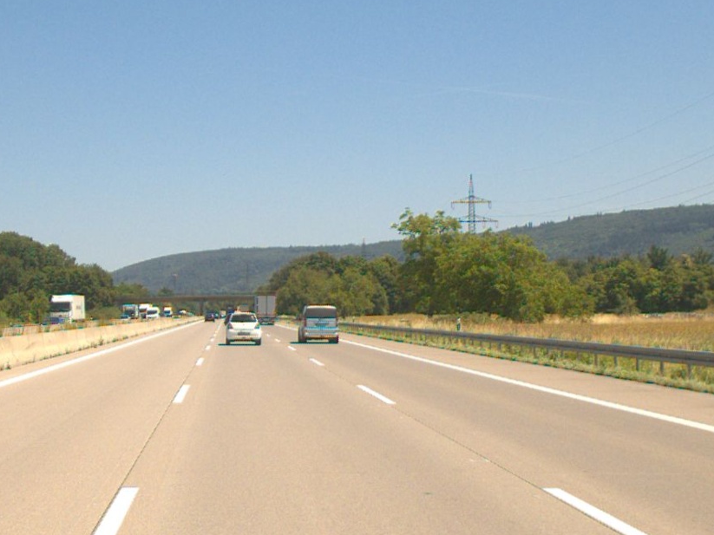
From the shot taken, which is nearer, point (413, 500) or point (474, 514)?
point (474, 514)

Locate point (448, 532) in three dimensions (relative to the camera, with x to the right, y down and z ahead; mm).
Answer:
(641, 1783, 9871)

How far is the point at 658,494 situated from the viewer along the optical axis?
12.0 meters

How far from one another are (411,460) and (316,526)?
4700mm

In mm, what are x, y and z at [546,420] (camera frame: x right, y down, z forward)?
(2731, 2111, 20290)

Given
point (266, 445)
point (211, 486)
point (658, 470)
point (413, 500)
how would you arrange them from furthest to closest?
point (266, 445) > point (658, 470) > point (211, 486) > point (413, 500)

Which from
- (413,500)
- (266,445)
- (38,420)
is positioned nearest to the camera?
(413,500)

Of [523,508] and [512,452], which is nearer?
[523,508]

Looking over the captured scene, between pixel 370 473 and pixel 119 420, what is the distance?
7213mm

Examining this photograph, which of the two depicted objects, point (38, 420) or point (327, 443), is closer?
point (327, 443)

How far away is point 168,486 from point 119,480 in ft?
1.93

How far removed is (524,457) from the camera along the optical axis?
15.2m

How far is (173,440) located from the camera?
1672 centimetres

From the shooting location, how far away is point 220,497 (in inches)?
459

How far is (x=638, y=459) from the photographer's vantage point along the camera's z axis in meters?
15.0

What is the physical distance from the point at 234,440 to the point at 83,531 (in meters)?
7.04

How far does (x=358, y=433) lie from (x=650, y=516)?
7.59m

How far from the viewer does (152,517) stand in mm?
10509

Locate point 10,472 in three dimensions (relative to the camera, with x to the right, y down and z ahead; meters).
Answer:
(-3.35, 1.89, 13.37)

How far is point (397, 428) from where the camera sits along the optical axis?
18789 millimetres

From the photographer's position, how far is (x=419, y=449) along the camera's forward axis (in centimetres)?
1581

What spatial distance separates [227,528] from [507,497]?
2.84m

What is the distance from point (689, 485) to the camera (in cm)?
1277
